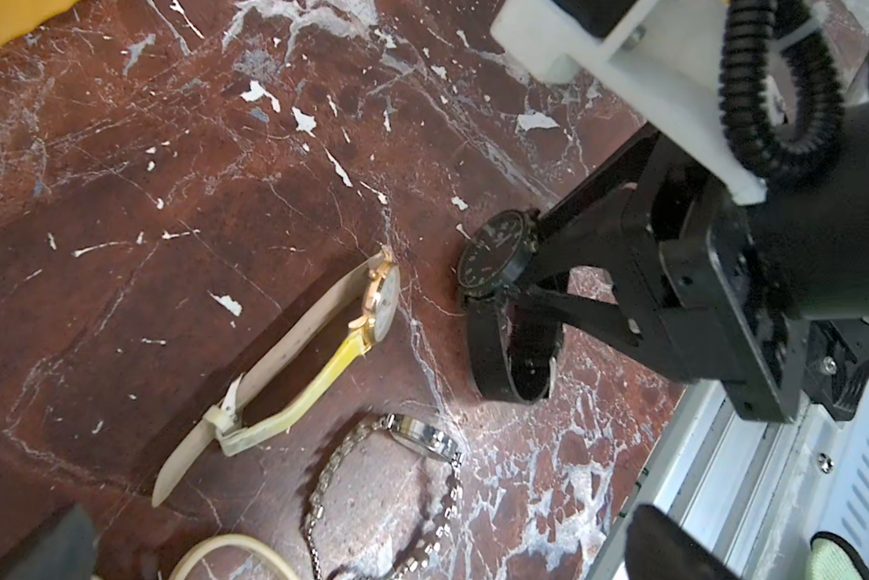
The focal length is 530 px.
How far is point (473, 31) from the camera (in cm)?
29.1
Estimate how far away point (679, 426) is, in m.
0.268
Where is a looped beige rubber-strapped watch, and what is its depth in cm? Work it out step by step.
Position in the image: (370, 286)
Edge pixels: (258, 363), (304, 411)
Size in the image = √((304 - 258)² + (411 - 363)²) = 66 px
Actual size ≈ 2.4 cm
Distance = focal length · actual size / size in the image = 530 · 2.4 / 66 = 19.3 cm
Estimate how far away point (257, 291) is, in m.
0.207
